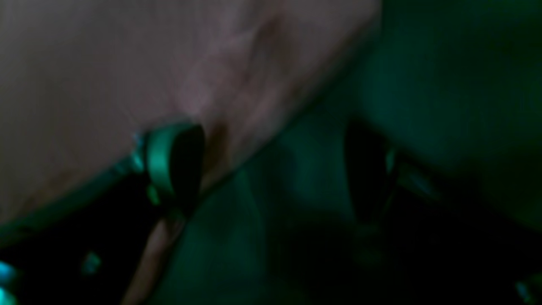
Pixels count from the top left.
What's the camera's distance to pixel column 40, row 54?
9.6 in
